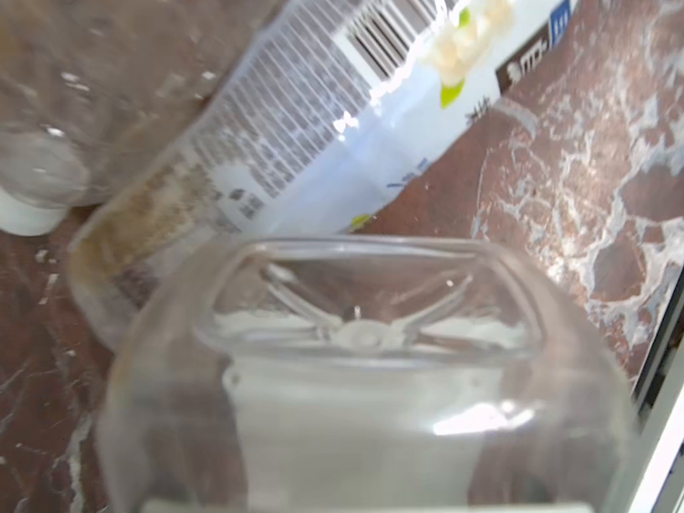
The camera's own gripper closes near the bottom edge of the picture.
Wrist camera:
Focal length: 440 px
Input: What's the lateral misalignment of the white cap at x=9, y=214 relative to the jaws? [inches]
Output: Just about 4.7 inches to the left.
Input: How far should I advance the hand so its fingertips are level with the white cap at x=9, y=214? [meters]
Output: 0.083 meters along the approach axis.
